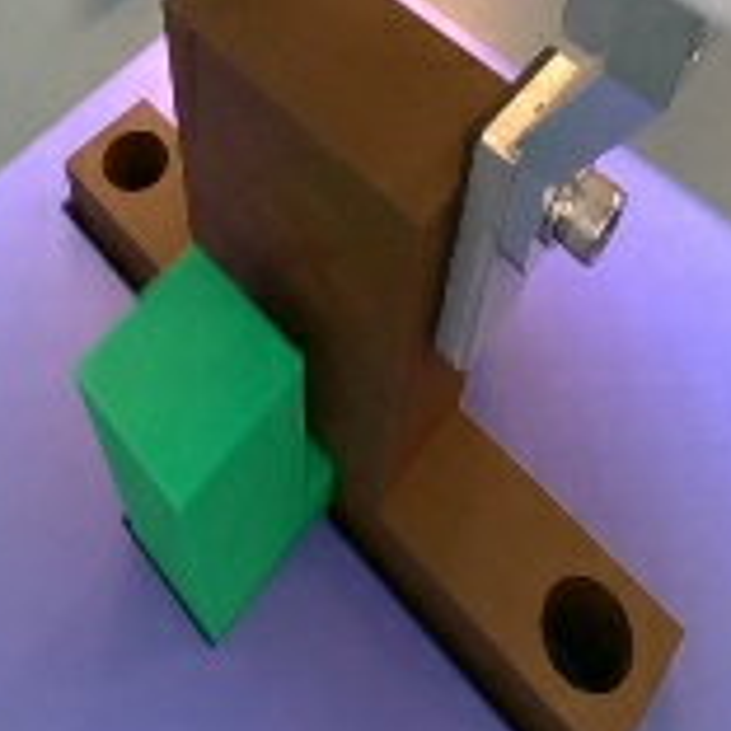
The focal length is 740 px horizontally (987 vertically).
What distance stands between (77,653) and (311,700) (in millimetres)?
53

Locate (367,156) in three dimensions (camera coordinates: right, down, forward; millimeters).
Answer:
(0, -26, 122)

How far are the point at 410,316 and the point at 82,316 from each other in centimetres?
11.0

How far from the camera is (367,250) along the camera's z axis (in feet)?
0.422

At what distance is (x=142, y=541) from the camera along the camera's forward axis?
0.166 meters

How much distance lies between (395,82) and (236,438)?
5.5 cm

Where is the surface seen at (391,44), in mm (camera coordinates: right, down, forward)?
(5, -44, 135)

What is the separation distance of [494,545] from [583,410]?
0.131 ft

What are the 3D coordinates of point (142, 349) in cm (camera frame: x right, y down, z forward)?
(-4.1, -0.2, 13.2)

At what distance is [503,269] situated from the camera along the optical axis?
0.428 ft

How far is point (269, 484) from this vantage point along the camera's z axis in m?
0.147

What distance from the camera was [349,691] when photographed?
6.39 inches

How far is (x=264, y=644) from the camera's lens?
0.542 feet

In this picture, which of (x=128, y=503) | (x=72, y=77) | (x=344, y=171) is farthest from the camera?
(x=72, y=77)

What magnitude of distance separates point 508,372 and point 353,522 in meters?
0.052

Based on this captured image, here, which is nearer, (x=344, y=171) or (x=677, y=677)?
(x=344, y=171)

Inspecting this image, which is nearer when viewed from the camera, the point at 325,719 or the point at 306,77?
the point at 306,77

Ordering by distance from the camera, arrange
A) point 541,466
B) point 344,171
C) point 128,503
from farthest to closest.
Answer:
point 541,466 > point 128,503 > point 344,171

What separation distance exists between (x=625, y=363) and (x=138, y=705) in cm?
13.9

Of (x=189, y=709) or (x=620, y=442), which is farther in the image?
(x=620, y=442)

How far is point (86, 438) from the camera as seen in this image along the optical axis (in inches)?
7.22

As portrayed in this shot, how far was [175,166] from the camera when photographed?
8.72 inches

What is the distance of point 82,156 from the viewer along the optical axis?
21.1 centimetres
